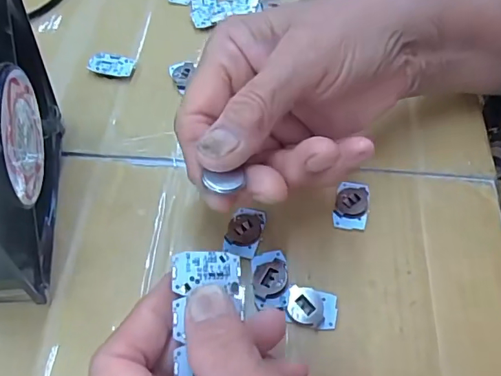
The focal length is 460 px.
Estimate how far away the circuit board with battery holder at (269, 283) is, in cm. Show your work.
Edge pixels: (270, 251), (271, 308)
Real size ≈ 2.8 cm
Size in the image = √((271 − 270)² + (308 − 251)²) = 57 px
Distance = focal length × real size ÷ size in the image = 460 × 2.8 ÷ 57 = 22.6 cm
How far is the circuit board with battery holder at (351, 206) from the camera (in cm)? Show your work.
Edge pixels: (350, 181), (350, 230)
Real size ≈ 2.7 cm
Size in the image = 230 − 181 = 49 px
Distance = focal length × real size ÷ size in the image = 460 × 2.7 ÷ 49 = 25.3 cm
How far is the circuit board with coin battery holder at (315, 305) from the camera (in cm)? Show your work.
Edge pixels: (286, 307), (337, 307)
Real size ≈ 2.5 cm
Size in the image = 337 − 286 = 51 px
Distance = focal length × real size ÷ size in the image = 460 × 2.5 ÷ 51 = 22.5 cm
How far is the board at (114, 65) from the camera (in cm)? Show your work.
Edge pixels: (88, 60), (134, 71)
Real size ≈ 3.2 cm
Size in the image = √((134 − 88)² + (71 − 60)²) = 47 px
Distance = focal length × real size ÷ size in the image = 460 × 3.2 ÷ 47 = 31.3 cm
